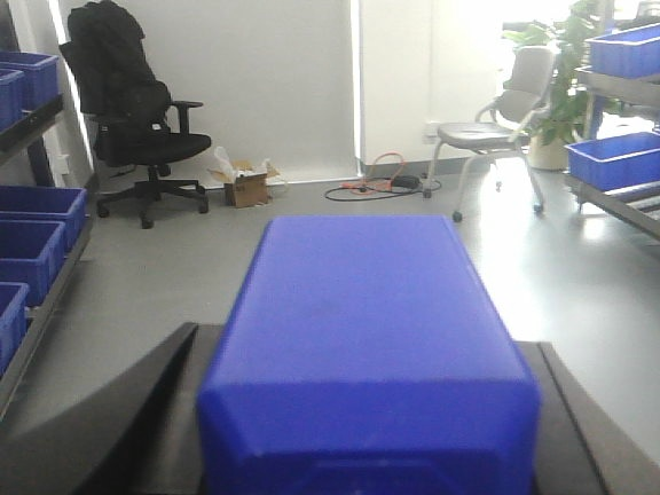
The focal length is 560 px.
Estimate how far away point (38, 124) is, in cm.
202.8
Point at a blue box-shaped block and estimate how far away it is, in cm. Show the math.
Position in the image: (366, 345)
Opposite edges: (203, 382), (535, 382)
Apparent size = 535 − 203 = 332 px
Physical size ≈ 4.2 cm
Depth = focal length × physical size / apparent size = 560 × 4.2 / 332 = 7.1 cm
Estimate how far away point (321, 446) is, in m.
0.065
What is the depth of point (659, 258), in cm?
249.2
